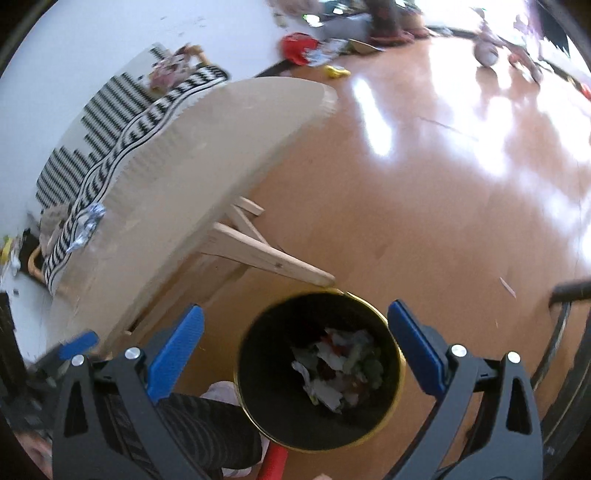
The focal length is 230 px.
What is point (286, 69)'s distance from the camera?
1794mm

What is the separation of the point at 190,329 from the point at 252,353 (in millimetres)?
301

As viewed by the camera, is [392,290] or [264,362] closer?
[264,362]

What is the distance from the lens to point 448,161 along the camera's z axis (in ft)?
2.133

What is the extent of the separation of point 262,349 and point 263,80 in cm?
52.5

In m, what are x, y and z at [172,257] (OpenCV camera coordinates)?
(-0.121, 0.015, 0.197)

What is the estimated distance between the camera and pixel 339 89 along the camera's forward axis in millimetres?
1169

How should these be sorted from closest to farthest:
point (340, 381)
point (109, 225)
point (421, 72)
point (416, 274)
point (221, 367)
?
1. point (109, 225)
2. point (340, 381)
3. point (416, 274)
4. point (221, 367)
5. point (421, 72)

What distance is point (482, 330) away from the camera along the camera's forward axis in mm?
389

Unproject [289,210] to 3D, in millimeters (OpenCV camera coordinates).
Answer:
(-28, -112, 806)

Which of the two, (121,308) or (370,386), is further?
(370,386)

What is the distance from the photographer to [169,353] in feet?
0.228

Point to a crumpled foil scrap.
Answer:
(89, 222)

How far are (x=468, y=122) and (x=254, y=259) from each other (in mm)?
1064

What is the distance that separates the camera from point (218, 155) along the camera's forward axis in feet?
0.838

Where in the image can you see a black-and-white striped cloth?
(111, 122)

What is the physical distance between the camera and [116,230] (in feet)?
1.013

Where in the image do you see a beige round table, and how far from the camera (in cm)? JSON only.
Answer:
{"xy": [185, 148], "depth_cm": 33.2}

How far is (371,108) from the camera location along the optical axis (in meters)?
0.950

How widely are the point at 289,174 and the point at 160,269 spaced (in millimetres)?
781
